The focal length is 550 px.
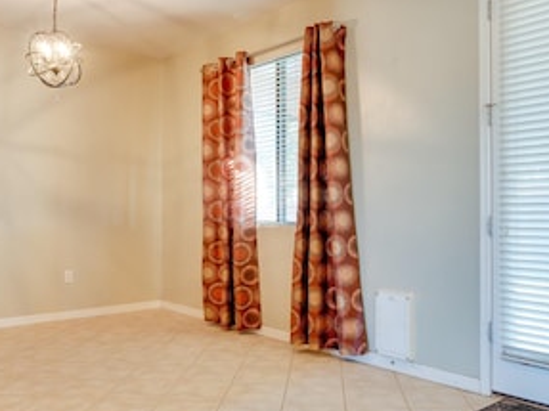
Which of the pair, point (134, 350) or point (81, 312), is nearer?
point (134, 350)

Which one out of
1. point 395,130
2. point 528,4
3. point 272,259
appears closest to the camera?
point 528,4

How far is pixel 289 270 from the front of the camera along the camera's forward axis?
434cm

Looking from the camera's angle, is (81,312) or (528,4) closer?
(528,4)

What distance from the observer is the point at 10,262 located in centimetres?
489

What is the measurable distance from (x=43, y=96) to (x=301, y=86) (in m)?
2.57

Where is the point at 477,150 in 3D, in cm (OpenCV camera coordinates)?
(115, -31, 307)

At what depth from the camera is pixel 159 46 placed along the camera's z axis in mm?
5358

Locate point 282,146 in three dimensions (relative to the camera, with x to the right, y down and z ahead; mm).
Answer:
(66, -483, 4425)

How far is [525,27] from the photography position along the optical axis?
9.43ft

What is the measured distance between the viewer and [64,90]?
5.20m

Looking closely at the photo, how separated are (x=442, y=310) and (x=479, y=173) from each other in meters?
0.85

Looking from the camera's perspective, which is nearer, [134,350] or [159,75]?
[134,350]

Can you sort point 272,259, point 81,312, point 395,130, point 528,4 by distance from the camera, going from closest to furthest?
point 528,4 → point 395,130 → point 272,259 → point 81,312

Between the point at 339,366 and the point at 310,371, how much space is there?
24 centimetres

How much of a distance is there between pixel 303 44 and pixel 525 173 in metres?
1.94

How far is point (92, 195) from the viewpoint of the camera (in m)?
5.39

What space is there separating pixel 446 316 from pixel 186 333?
7.42 feet

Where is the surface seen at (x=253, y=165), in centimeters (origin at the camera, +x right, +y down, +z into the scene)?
(-17, -34, 463)

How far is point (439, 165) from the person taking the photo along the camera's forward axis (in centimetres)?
327

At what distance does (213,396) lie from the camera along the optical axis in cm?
304

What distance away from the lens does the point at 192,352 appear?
3.98 metres

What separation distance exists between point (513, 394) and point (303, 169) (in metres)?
1.96
